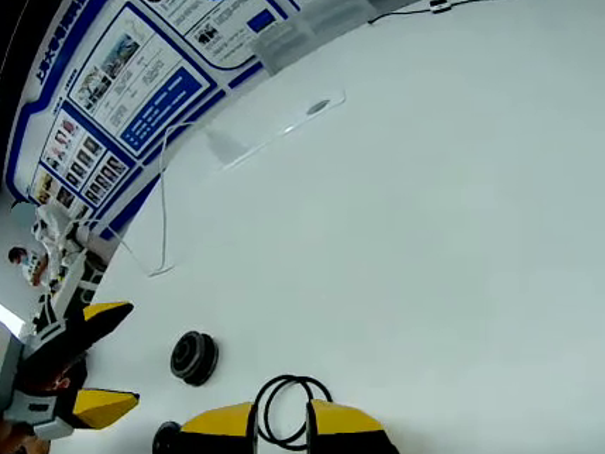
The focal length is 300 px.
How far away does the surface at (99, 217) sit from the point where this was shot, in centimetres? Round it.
roughly 308 cm
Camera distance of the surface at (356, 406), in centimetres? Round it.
roughly 13 cm
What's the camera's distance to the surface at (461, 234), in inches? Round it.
roughly 6 in
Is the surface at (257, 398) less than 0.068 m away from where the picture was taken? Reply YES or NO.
NO
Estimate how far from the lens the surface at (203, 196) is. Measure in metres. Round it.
roughly 0.49 m
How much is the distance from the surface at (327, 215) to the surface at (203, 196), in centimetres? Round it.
roughly 31 cm
